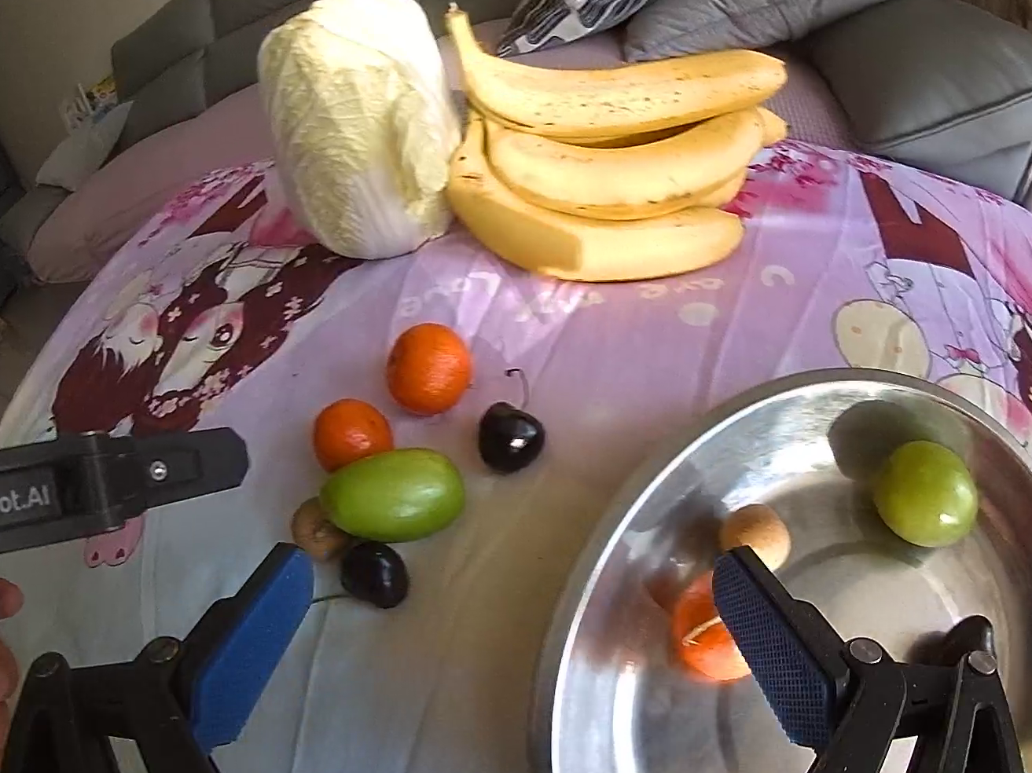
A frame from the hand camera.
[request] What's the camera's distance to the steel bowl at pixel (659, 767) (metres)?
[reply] 0.121
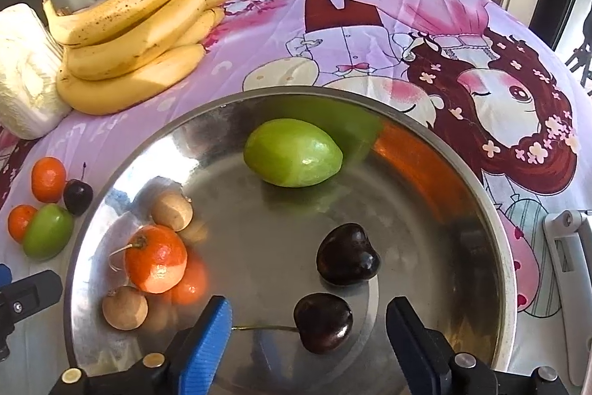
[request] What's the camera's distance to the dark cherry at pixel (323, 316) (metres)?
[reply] 0.125
